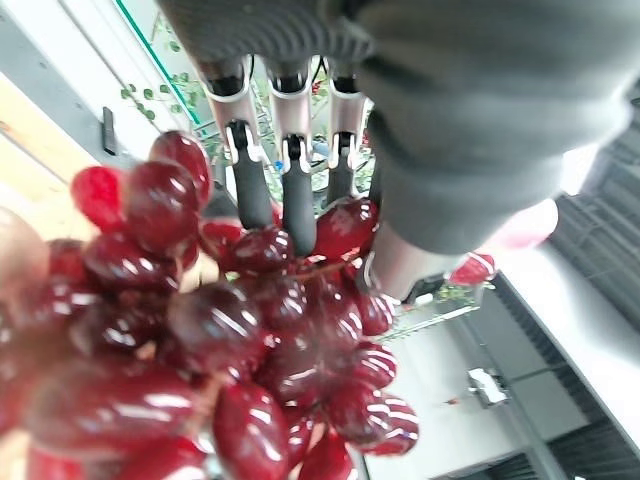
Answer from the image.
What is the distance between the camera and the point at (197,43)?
Maybe 7.4 centimeters.

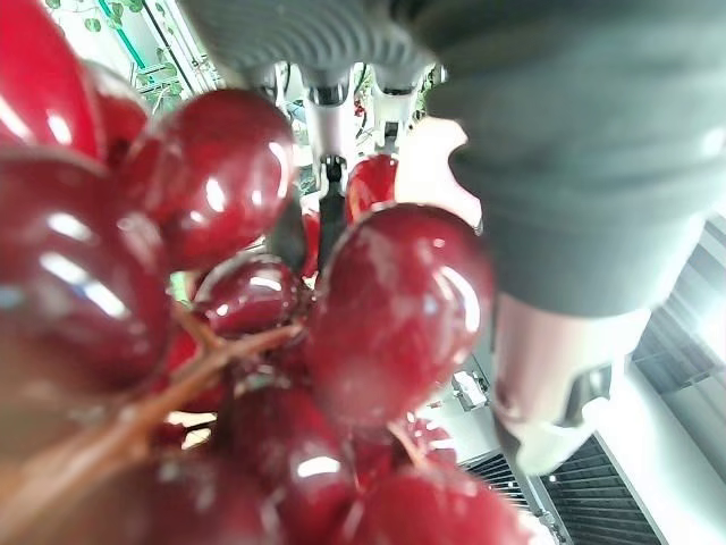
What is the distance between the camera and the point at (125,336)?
Maybe 6.0 centimeters.

